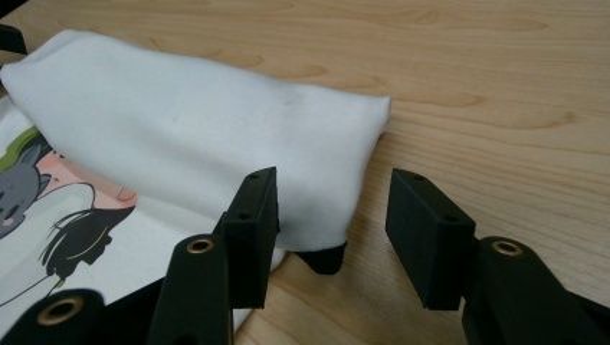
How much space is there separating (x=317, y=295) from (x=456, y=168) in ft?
0.24

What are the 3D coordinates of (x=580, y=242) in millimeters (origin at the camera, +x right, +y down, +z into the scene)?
(87, 22, 98)

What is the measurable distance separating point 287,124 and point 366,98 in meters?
0.04

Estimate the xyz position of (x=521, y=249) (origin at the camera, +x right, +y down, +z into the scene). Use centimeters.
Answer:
(4.6, 1.6, 6.5)

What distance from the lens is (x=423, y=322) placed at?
0.10 metres

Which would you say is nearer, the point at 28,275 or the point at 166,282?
the point at 166,282

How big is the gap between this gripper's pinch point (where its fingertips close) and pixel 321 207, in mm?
8

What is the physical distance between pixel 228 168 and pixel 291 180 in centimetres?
3.6

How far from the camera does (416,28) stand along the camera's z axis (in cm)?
18.1

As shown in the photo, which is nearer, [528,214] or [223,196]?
[528,214]

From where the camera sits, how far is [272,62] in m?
0.20

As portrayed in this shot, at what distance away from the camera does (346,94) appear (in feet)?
0.47

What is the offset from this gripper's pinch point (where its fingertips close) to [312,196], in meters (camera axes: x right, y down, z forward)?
(-0.006, 0.002, 0.000)

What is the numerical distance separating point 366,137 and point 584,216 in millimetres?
79

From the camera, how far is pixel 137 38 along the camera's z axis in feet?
0.94

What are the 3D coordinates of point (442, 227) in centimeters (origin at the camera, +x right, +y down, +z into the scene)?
(3.0, 1.2, 6.7)

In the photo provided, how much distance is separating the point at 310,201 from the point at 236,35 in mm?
178

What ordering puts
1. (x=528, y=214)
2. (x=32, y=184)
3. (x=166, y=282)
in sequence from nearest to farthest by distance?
(x=166, y=282) < (x=528, y=214) < (x=32, y=184)

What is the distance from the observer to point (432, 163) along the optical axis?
0.13 m

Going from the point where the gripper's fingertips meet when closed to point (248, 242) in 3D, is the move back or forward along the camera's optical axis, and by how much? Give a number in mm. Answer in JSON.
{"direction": "back", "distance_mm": 43}

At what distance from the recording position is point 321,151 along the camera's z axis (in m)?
0.12

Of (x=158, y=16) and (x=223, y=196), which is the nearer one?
(x=223, y=196)

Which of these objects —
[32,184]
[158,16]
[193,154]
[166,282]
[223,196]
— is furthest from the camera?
[158,16]

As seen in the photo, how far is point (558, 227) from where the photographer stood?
10.2cm

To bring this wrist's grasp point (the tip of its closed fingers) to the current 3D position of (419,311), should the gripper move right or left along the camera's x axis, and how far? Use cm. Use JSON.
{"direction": "right", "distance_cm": 2.8}

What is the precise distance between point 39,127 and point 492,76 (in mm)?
277

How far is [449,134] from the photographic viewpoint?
0.439ft
